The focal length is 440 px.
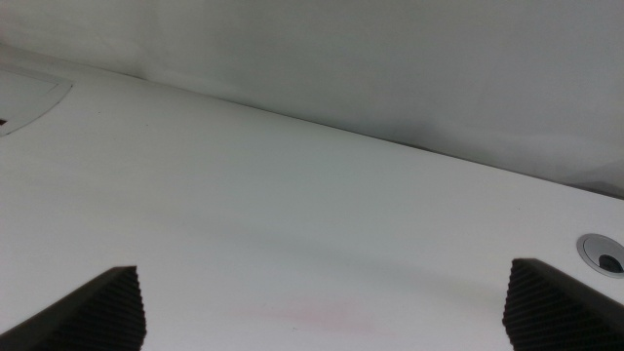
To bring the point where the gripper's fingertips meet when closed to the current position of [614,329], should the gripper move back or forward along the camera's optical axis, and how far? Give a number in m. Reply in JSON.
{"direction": "back", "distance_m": 0.039}

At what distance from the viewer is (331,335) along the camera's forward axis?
0.348 meters

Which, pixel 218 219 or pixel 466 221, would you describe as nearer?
pixel 218 219

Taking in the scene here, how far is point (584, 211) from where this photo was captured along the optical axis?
0.488 meters

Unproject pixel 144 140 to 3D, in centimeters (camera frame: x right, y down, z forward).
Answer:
(-18.5, -4.3, 50.9)

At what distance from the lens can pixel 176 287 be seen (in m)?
0.370

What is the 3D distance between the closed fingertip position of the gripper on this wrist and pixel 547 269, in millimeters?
53

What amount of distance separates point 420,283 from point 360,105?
0.247 m

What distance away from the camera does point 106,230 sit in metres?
0.405

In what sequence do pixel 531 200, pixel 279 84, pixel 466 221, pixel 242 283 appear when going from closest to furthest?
pixel 242 283
pixel 466 221
pixel 531 200
pixel 279 84

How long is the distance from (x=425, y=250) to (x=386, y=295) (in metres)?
0.071

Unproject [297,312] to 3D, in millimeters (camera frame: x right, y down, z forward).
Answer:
(-6, 110, 360)

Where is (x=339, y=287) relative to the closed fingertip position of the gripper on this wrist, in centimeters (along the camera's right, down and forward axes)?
(2.3, 6.3, 26.6)

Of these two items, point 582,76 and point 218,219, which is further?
point 582,76

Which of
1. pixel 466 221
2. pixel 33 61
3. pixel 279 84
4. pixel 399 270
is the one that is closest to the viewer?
pixel 399 270

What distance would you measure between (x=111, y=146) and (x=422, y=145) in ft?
1.239

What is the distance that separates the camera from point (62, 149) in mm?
482

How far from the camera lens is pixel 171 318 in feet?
1.139

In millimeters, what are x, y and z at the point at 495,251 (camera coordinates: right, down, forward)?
(187, 72, 433)

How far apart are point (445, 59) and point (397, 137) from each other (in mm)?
119

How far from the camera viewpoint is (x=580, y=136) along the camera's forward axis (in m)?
0.521

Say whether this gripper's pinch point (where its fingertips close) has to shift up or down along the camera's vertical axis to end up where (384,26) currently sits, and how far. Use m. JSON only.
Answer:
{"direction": "up", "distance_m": 0.197}

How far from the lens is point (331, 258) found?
0.408 metres

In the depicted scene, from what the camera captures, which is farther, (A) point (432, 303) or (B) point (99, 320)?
(A) point (432, 303)

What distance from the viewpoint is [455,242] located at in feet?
1.433

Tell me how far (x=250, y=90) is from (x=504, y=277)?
0.369 metres

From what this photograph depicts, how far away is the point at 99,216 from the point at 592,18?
513 millimetres
